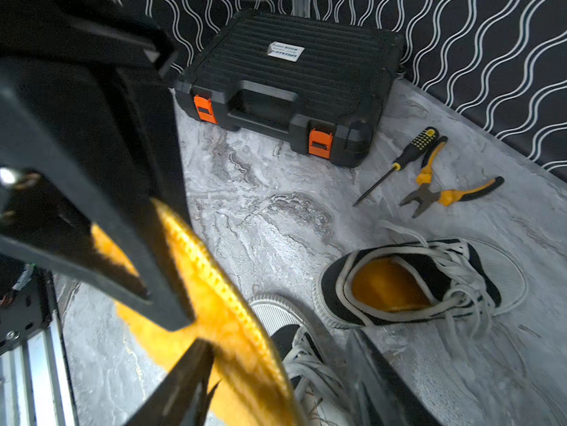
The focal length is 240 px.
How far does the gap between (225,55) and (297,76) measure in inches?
5.99

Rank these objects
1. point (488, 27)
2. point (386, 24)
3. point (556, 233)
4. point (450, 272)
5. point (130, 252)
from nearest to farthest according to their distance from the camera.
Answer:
point (130, 252), point (450, 272), point (556, 233), point (488, 27), point (386, 24)

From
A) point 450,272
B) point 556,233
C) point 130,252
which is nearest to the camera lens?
point 130,252

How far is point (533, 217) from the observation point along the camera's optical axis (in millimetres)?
351

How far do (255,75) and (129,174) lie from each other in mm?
410

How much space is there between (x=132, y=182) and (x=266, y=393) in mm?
75

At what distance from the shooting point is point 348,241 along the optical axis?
0.35m

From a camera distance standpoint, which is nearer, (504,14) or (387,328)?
(387,328)

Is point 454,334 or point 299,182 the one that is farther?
point 299,182

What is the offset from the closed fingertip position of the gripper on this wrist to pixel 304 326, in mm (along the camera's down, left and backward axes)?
(73, -24, -182)

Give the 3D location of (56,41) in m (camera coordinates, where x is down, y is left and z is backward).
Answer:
(-0.040, 0.057, -0.058)

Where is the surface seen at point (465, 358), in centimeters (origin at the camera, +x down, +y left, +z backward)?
(15.8, -21.2, -28.3)

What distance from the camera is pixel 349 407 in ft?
0.86

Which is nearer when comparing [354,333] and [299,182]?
[354,333]

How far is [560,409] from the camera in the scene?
259 millimetres

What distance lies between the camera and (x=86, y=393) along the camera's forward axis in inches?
11.53

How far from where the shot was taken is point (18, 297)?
1.115 ft

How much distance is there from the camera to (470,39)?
0.40 meters

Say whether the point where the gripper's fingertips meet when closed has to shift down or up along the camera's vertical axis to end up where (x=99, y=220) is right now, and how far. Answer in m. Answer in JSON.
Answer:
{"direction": "up", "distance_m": 0.047}

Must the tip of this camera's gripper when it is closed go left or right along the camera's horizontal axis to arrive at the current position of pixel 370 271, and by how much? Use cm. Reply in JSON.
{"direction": "right", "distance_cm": 10.2}

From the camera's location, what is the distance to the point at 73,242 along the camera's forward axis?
0.09m

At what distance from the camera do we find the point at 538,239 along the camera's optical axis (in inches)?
13.29

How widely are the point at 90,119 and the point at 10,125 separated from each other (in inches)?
0.58

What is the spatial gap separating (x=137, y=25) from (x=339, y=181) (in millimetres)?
348

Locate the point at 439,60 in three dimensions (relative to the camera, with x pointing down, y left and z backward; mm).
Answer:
(-272, -298, -452)

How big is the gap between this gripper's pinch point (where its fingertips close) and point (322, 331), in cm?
23.1

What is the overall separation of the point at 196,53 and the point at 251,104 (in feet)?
0.96
